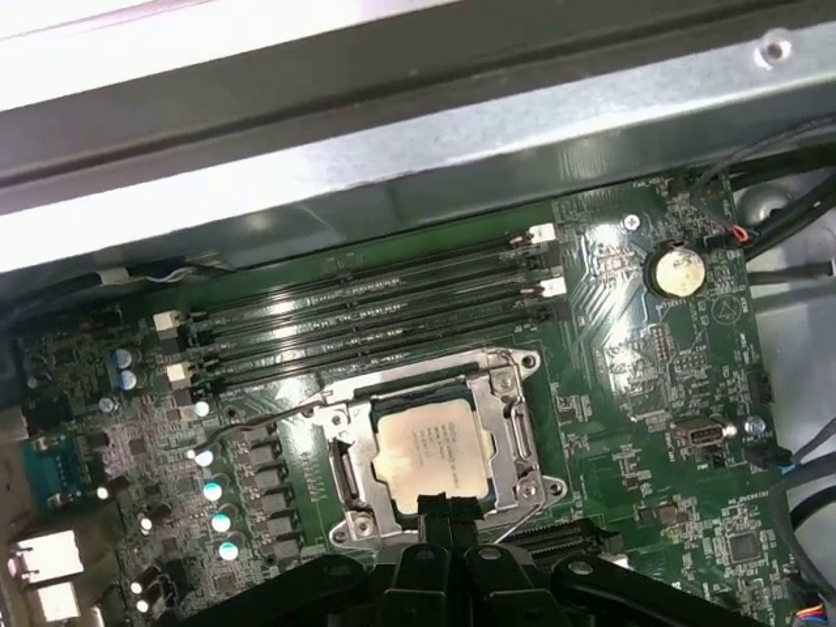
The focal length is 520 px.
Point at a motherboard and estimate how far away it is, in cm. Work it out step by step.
Pixel: (546, 359)
Edge pixels: (30, 479), (770, 394)
Apparent span = sqrt((770 - 30)^2 + (479 - 394)^2) = 745 px
Physical span ≈ 31.1 cm
Distance = focal length * physical span / apparent span = 520 * 31.1 / 745 = 21.7 cm
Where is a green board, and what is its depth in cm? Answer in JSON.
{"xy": [640, 362], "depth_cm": 21.9}
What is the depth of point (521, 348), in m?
0.218
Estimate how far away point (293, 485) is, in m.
0.223
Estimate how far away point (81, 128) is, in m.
0.064
